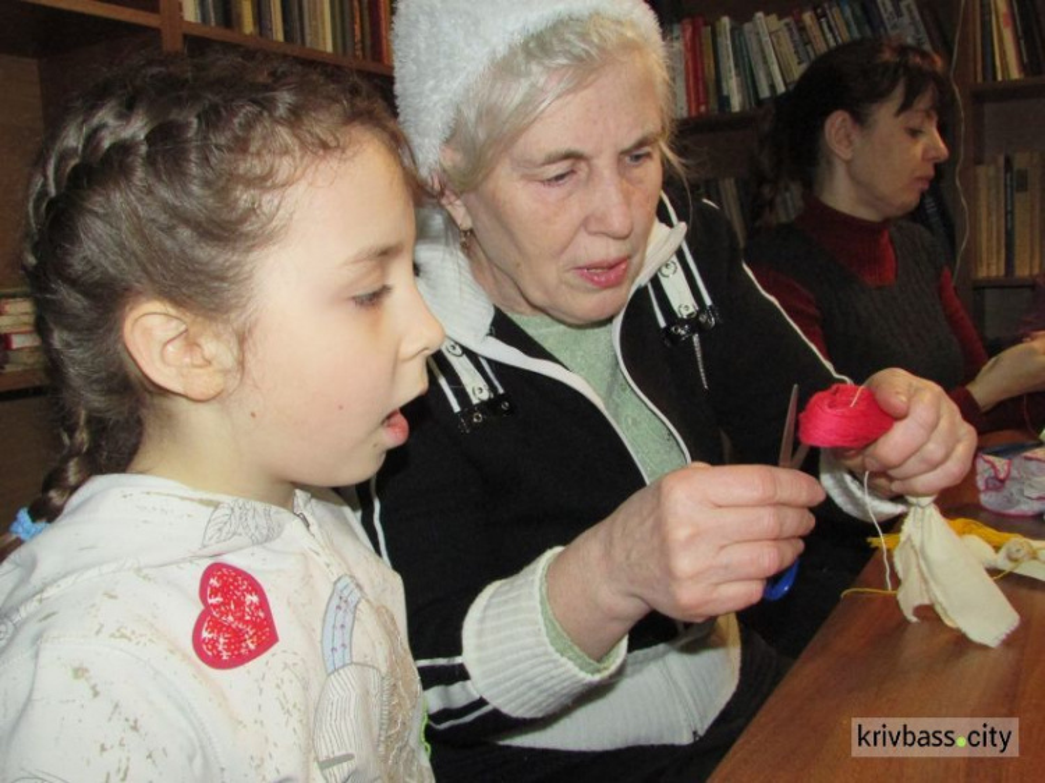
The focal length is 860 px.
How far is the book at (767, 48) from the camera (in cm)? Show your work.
Endpoints: (757, 12), (783, 91)
Real span ~ 29.1 cm
Span in pixels = sqrt((783 - 757)**2 + (91 - 12)**2) = 83 px
Distance = focal length * real span / span in pixels = 860 * 29.1 / 83 = 301.5 cm
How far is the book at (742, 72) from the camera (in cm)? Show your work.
Endpoints: (734, 23), (751, 109)
Real span ~ 30.7 cm
Span in pixels = sqrt((751 - 734)**2 + (109 - 23)**2) = 88 px
Distance = focal length * real span / span in pixels = 860 * 30.7 / 88 = 300.0 cm
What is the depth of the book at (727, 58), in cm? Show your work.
Endpoints: (720, 17), (733, 112)
Real span ~ 33.8 cm
Span in pixels = sqrt((733 - 720)**2 + (112 - 17)**2) = 96 px
Distance = focal length * real span / span in pixels = 860 * 33.8 / 96 = 302.8 cm
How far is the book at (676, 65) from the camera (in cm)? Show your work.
Endpoints: (672, 25), (684, 118)
Real span ~ 34.0 cm
Span in pixels = sqrt((684 - 672)**2 + (118 - 25)**2) = 94 px
Distance = focal length * real span / span in pixels = 860 * 34.0 / 94 = 311.1 cm
